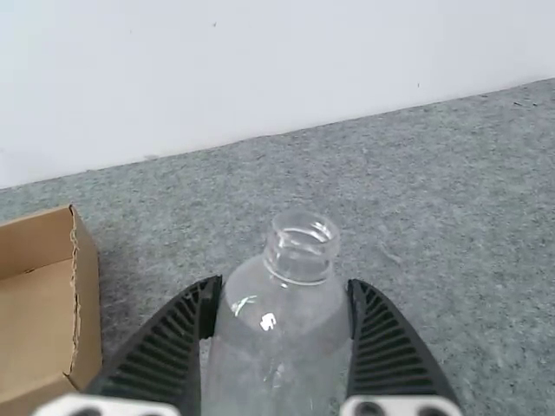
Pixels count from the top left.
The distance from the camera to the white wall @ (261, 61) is 426 mm.
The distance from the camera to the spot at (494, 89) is 530 mm.
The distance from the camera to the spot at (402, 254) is 324 mm.
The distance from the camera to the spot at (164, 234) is 363 mm.
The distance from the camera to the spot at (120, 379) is 79 mm.
